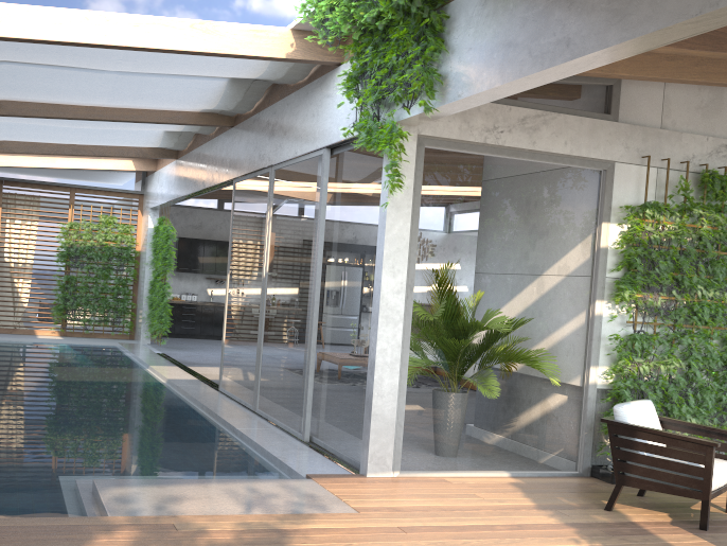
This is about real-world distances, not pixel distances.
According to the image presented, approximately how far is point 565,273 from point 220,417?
4.05 meters

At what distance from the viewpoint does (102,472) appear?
7003 mm

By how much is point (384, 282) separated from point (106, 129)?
853 cm

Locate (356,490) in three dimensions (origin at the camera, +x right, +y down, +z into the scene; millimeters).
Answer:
(-49, 1552, 6657)

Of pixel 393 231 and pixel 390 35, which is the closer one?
pixel 390 35

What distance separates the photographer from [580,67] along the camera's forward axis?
5097 mm

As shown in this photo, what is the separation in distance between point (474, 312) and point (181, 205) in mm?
15264

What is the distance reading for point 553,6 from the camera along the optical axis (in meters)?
5.17

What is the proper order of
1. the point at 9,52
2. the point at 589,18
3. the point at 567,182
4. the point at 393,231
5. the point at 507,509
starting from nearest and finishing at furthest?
the point at 589,18 → the point at 507,509 → the point at 393,231 → the point at 567,182 → the point at 9,52

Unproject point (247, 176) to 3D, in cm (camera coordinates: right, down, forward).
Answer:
(-141, -117, 1142)

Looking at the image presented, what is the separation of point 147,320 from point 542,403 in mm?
11909

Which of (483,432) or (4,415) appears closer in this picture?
(483,432)

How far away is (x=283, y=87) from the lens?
33.6ft

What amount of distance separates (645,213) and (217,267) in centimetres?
1507

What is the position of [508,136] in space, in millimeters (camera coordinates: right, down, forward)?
(1149, -1084, 7552)

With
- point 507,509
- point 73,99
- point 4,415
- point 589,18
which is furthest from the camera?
point 73,99

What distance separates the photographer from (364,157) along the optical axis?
26.2 feet

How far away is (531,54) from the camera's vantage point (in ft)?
17.6

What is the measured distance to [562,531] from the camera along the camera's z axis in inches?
233

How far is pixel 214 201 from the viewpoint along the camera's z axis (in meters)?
22.1

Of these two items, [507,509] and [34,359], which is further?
[34,359]

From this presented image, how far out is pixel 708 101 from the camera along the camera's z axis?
27.2 feet

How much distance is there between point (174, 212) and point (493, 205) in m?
15.2
